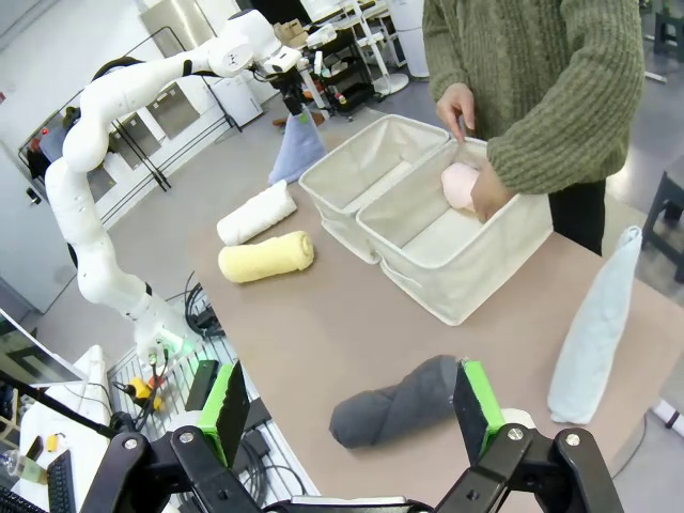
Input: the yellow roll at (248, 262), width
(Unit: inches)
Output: 2.9
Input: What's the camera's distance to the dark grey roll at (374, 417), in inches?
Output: 19.4
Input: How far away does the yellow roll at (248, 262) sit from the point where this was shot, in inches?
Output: 32.9
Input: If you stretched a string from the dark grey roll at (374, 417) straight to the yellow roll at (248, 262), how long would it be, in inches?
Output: 18.7
